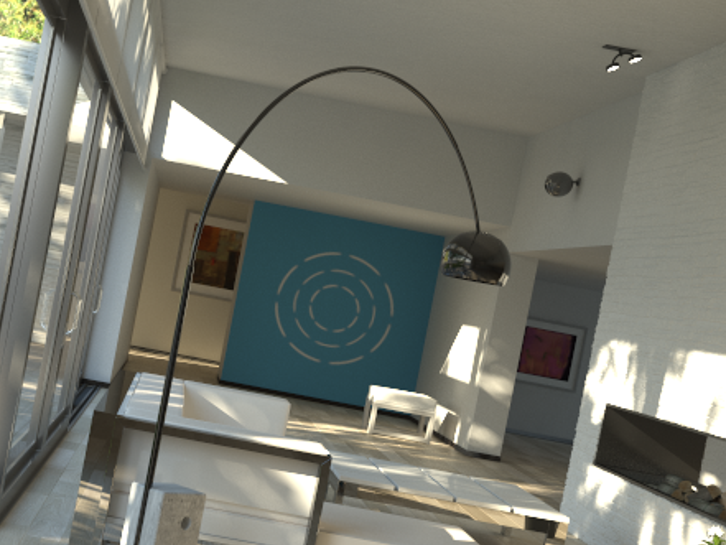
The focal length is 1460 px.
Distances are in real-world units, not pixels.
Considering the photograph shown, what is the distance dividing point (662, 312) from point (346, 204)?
22.1ft

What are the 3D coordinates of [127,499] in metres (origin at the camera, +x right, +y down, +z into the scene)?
(-0.84, 0.81, 5.12)

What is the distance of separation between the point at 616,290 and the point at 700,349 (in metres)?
1.74

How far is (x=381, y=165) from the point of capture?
13783mm

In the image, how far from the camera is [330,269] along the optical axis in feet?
56.4

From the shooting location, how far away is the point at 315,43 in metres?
10.9

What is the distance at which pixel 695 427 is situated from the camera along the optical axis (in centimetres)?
781

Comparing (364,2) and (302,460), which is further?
(364,2)

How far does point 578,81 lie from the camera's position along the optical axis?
10.6 m

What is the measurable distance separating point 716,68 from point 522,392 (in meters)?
10.3

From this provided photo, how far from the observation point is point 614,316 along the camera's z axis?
31.5ft

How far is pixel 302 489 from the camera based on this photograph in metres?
5.19

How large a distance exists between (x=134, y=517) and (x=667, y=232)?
16.5ft

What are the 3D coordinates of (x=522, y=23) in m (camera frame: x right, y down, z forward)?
(0.96, -1.50, 9.01)

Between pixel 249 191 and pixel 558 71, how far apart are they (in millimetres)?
6068

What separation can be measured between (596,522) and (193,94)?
6.27 meters

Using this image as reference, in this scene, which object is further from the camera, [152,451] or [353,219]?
[353,219]

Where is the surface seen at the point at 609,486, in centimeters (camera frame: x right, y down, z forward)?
(149, 130, 897)

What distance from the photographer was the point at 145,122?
12121 millimetres

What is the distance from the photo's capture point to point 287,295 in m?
17.1

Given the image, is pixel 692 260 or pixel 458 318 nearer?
pixel 692 260

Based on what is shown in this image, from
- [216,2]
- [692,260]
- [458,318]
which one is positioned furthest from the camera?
[458,318]

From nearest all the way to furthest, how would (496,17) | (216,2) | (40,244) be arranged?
(40,244), (496,17), (216,2)
